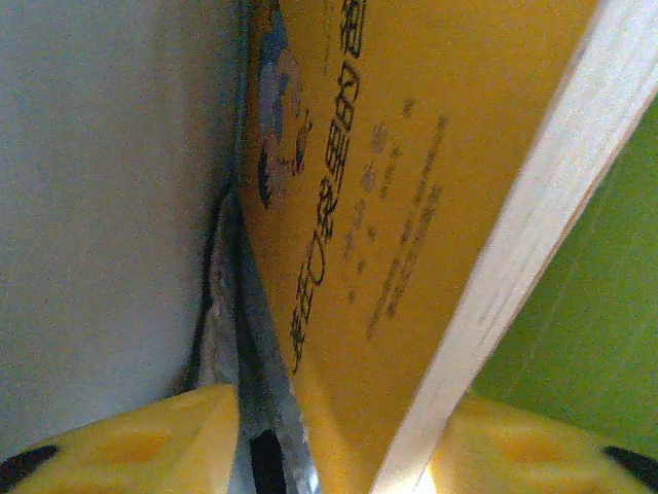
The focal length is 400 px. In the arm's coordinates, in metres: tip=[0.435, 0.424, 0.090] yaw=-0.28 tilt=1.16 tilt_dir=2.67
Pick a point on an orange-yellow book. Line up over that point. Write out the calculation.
Orange-yellow book: pixel (391, 185)
Where the gripper would land: (335, 399)
Error right in the image ≈ 0.017 m
Error up in the image ≈ 0.052 m
Image right, in the arm's axes = (cos(yaw), sin(yaw)) = (cos(-0.28), sin(-0.28)) = (0.961, -0.276)
Image up, in the arm's axes = (-sin(yaw), cos(yaw)) = (0.276, 0.961)
Move = error right × image right + error up × image up = 0.017 × (0.961, -0.276) + 0.052 × (0.276, 0.961) = (0.031, 0.045) m
New position = tip + move = (0.435, 0.424) + (0.031, 0.045) = (0.466, 0.469) m
Distance to move = √(0.031² + 0.045²) = 0.055 m
Already lined up (within 0.02 m)? 0.055 ≥ 0.02, so no
